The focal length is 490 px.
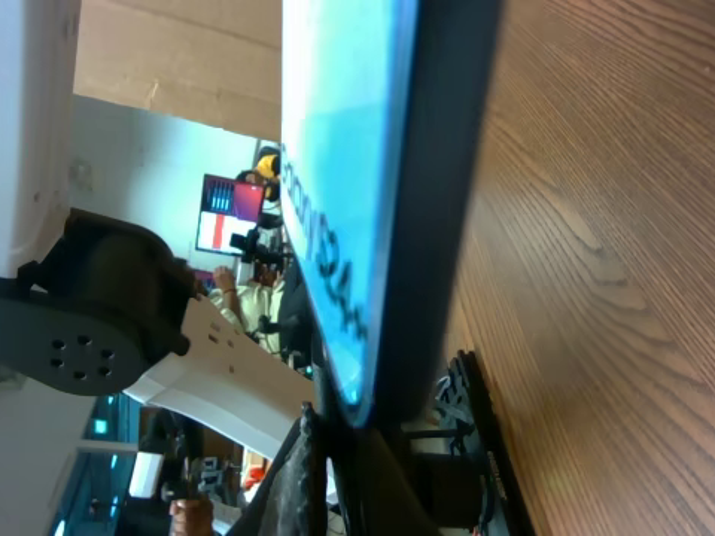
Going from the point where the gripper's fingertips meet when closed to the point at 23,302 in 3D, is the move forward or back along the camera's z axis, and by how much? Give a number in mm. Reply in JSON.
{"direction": "forward", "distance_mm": 142}

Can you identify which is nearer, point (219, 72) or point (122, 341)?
point (122, 341)

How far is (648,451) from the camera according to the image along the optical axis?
0.32 meters

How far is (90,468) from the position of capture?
391.0 cm

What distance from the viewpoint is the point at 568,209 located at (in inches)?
17.24

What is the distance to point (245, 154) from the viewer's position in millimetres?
3799

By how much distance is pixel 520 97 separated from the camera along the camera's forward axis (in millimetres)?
554

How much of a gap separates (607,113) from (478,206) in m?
0.20

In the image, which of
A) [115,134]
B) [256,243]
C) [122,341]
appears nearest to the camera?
[122,341]

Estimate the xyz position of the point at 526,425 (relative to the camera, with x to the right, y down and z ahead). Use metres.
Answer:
(0.151, 0.140, 0.434)

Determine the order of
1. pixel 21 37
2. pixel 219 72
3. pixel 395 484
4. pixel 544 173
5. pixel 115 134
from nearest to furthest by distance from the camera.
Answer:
pixel 395 484, pixel 21 37, pixel 544 173, pixel 219 72, pixel 115 134

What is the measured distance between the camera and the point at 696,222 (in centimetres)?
31.6

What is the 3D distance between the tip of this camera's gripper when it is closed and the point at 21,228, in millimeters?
220

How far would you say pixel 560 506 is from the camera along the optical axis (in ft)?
1.24

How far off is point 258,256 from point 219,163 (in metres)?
1.78

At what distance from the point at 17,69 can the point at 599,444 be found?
16.26 inches

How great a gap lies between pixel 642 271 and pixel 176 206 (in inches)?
156.08

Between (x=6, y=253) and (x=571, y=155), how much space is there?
439 millimetres

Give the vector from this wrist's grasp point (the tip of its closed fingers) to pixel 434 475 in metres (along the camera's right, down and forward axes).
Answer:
(0.070, 0.152, 0.339)

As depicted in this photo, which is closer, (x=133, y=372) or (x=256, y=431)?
(x=133, y=372)

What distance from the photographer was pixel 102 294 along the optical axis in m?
0.26

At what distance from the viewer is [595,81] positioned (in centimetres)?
43.7

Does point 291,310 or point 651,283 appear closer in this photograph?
point 651,283

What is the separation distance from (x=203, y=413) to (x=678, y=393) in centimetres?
30.8

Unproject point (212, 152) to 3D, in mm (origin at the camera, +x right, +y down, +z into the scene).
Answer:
(-1148, -911, 3785)

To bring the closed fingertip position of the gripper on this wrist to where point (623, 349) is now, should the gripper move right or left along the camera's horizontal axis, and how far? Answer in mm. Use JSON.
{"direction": "right", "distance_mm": 194}

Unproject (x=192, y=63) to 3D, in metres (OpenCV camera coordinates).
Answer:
(-0.216, -0.269, 0.626)
